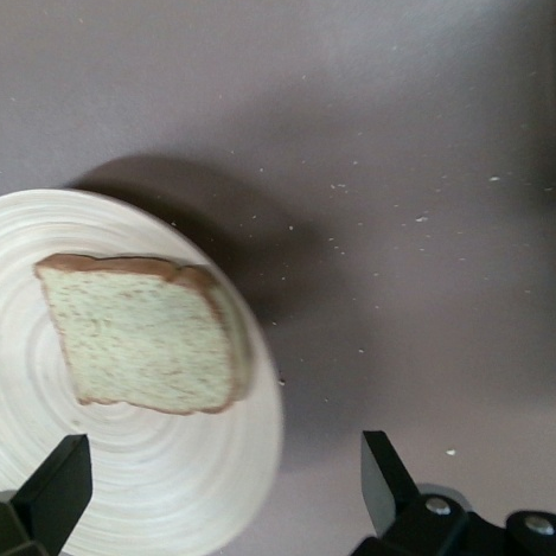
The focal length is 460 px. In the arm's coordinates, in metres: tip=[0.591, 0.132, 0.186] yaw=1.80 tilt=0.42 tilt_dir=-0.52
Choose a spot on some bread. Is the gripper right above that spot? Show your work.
Bread: pixel (152, 333)
Spot straight below the gripper: (314, 255)
Gap right in the picture ≈ -0.090 m
Gap up in the picture ≈ -0.033 m
Picture right, in the arm's axes = (cos(yaw), sin(yaw)) = (cos(1.80), sin(1.80)) = (-0.227, 0.974)
Picture up, in the arm's axes = (-sin(yaw), cos(yaw)) = (-0.974, -0.227)
Move = gap right × picture right + gap up × picture up = -0.090 × (-0.227, 0.974) + (-0.033) × (-0.974, -0.227) = (0.053, -0.080) m
Target = tip + move = (0.591, 0.132) + (0.053, -0.080) = (0.644, 0.052) m
Length of the move = √(0.053² + (-0.080)²) = 0.096 m
Lined up (within 0.02 m)? 0.096 ≥ 0.02, so no
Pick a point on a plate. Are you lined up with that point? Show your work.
Plate: pixel (180, 481)
Spot straight below the gripper: (314, 255)
Gap right in the picture ≈ -0.087 m
Gap up in the picture ≈ -0.174 m
Picture right, in the arm's axes = (cos(yaw), sin(yaw)) = (cos(1.80), sin(1.80)) = (-0.227, 0.974)
Picture up, in the arm's axes = (-sin(yaw), cos(yaw)) = (-0.974, -0.227)
Move = gap right × picture right + gap up × picture up = -0.087 × (-0.227, 0.974) + (-0.174) × (-0.974, -0.227) = (0.189, -0.045) m
Target = tip + move = (0.591, 0.132) + (0.189, -0.045) = (0.780, 0.087) m
Length of the move = √(0.189² + (-0.045)²) = 0.194 m
Lined up (within 0.02 m)? 0.194 ≥ 0.02, so no
